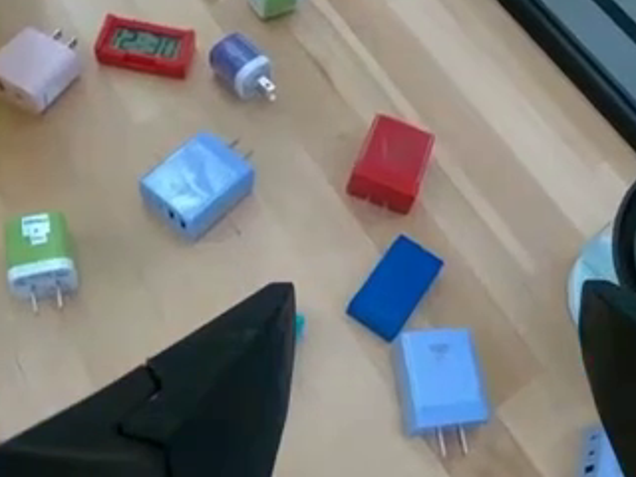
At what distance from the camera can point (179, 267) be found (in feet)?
1.341

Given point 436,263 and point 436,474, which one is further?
point 436,263

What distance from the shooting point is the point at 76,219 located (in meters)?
0.413

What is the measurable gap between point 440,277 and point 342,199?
0.278 ft

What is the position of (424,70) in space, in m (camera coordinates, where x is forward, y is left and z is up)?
(0.509, -0.086, 0.136)

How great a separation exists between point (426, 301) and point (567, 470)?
13.2 cm

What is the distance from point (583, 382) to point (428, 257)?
0.425 ft

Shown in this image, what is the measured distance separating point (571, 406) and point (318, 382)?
16.1cm

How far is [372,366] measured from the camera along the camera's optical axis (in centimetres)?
39.6

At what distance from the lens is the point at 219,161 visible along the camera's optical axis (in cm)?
41.2

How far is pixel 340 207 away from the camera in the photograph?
17.43 inches

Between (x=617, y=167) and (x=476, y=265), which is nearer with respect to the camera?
(x=476, y=265)

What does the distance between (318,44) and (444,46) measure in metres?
0.107

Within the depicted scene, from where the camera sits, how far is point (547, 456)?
0.385 metres

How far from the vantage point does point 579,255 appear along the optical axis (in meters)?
0.449

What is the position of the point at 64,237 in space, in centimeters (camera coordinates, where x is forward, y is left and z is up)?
(37.6, 14.0, 0.1)

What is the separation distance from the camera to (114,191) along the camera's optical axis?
16.71 inches

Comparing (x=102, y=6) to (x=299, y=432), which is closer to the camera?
(x=299, y=432)

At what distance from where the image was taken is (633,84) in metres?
1.726

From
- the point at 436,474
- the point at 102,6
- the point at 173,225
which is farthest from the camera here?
the point at 102,6

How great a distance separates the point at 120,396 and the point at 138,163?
1.259 feet

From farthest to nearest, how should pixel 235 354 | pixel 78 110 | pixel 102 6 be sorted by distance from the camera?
1. pixel 102 6
2. pixel 78 110
3. pixel 235 354

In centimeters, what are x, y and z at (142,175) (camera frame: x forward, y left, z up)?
(43.2, 11.3, 4.1)
